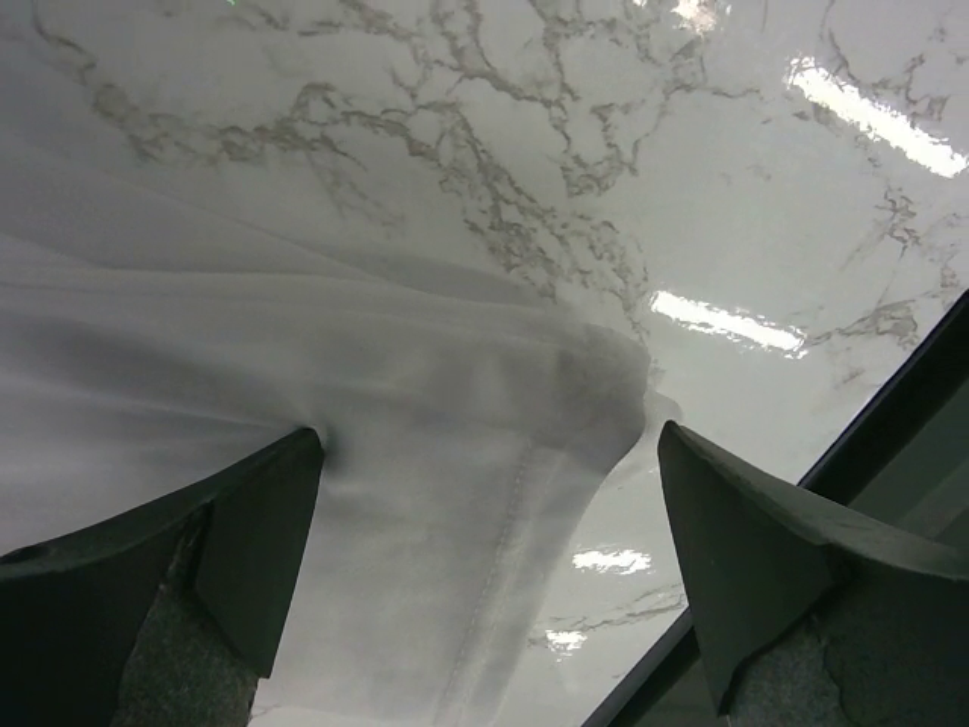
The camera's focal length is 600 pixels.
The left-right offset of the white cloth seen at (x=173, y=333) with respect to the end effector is 0.066 m left.
